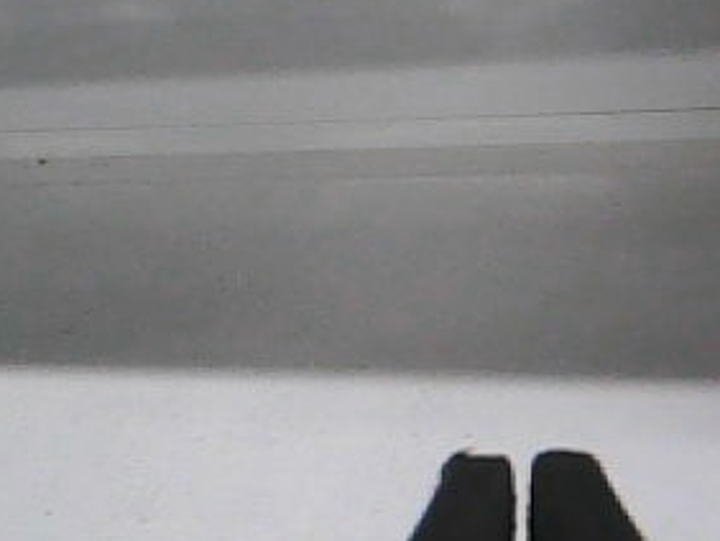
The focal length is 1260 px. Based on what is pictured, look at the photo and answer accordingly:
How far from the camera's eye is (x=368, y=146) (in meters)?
0.741

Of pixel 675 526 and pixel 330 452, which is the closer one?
pixel 675 526

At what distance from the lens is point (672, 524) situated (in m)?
0.444

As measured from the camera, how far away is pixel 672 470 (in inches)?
18.34

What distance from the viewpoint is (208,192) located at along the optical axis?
0.747m

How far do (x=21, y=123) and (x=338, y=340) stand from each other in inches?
13.41

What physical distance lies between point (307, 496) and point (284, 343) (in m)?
0.110

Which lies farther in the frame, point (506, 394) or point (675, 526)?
point (506, 394)

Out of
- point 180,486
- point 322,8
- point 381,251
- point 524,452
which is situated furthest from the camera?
point 322,8

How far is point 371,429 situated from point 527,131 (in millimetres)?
234

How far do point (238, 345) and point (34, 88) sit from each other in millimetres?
289

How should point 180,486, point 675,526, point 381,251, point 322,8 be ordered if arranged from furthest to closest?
point 322,8, point 381,251, point 180,486, point 675,526

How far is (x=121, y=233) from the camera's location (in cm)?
73.3

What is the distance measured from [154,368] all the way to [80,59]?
255 millimetres

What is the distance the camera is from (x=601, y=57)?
2.137ft

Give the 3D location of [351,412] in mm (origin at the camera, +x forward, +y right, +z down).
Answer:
(545, -3, 61)

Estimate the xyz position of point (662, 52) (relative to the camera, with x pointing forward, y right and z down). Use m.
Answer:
(0.637, 0.156, -0.113)

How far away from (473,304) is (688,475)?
156 millimetres

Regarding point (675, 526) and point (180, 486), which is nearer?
point (675, 526)

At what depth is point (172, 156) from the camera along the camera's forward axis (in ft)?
2.618

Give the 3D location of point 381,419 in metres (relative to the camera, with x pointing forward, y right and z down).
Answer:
(0.537, 0.010, 0.063)

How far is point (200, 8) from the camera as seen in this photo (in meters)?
0.727

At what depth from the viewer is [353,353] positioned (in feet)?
1.908
